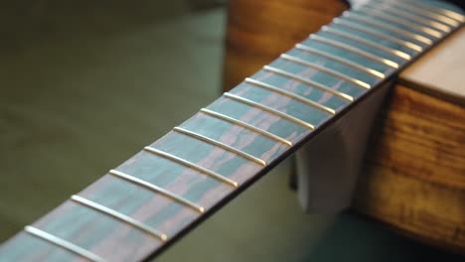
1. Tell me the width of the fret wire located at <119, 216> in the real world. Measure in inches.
about 0.1 in
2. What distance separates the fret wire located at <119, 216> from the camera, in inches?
about 15.9 in
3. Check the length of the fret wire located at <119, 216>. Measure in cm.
about 4.2 cm
